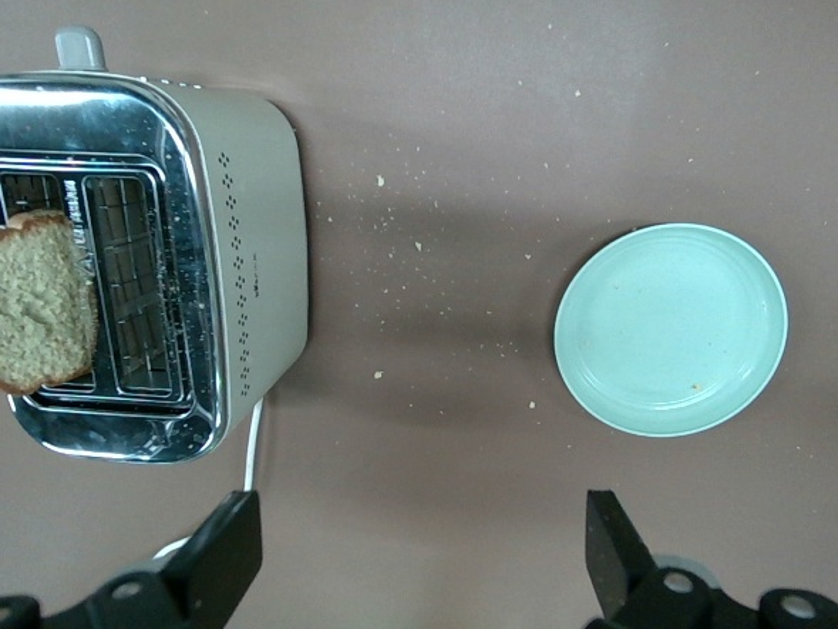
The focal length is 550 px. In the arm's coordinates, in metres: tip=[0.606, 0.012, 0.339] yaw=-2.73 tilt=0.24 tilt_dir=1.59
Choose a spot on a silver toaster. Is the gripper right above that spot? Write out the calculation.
Silver toaster: pixel (157, 272)
Where the gripper would land: (484, 243)
Gap right in the image: about -0.187 m
Gap up in the image: about 0.025 m (measured parallel to the ground, though from here the point appears below the landing spot)
Image right, in the arm's axes = (cos(yaw), sin(yaw)) = (cos(-2.73), sin(-2.73)) = (-0.916, -0.400)
Image up, in the arm's axes = (-sin(yaw), cos(yaw)) = (0.400, -0.916)
Move = gap right * image right + gap up * image up = -0.187 * (-0.916, -0.400) + 0.025 * (0.400, -0.916) = (0.181, 0.052) m
New position = tip + move = (0.606, 0.012) + (0.181, 0.052) = (0.787, 0.064) m
Length of the move = sqrt(0.181^2 + 0.052^2) = 0.188 m
Lined up (within 0.02 m)? 0.188 >= 0.02, so no
